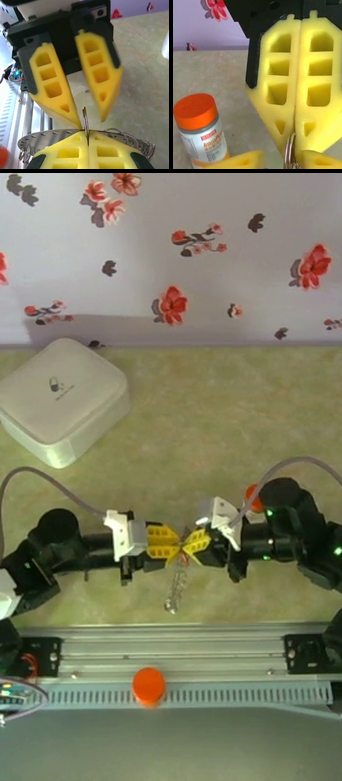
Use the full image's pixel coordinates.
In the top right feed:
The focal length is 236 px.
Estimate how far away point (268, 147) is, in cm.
36.5
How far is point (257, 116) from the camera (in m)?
0.431
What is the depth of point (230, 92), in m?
0.509
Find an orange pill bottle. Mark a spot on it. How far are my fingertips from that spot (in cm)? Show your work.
Where the fingertips would meet: pixel (281, 147), depth: about 9.5 cm
Orange pill bottle: pixel (202, 130), depth: about 28.3 cm
Ahead = object depth - fingertip depth = 28.3 - 9.5 = 18.8 cm
Right of the fingertips: about -9.4 cm
Down from the fingertips: about 3.9 cm
Straight-line distance = sqrt(ahead^2 + right^2 + down^2) = sqrt(18.8^2 + (-9.4)^2 + 3.9^2) = 21.4 cm
